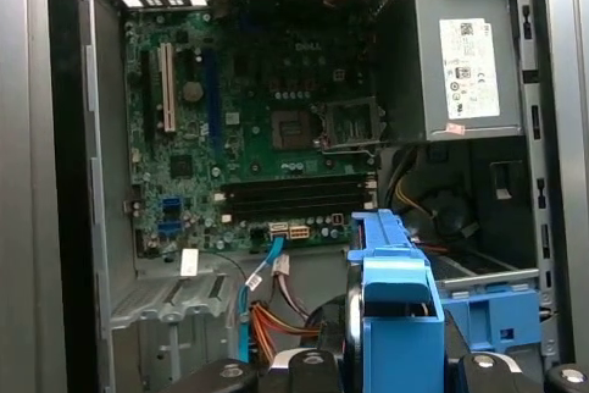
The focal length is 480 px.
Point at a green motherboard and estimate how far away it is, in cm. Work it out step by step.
Location: (255, 123)
Edges: (128, 129), (380, 117)
Size in the image = √((380 - 128)² + (129 - 117)²) = 252 px
Real size ≈ 24.7 cm
Depth = focal length · real size / size in the image = 480 · 24.7 / 252 = 47.0 cm
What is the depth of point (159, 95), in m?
0.470
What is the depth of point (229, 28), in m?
0.486
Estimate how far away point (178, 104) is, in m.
0.474
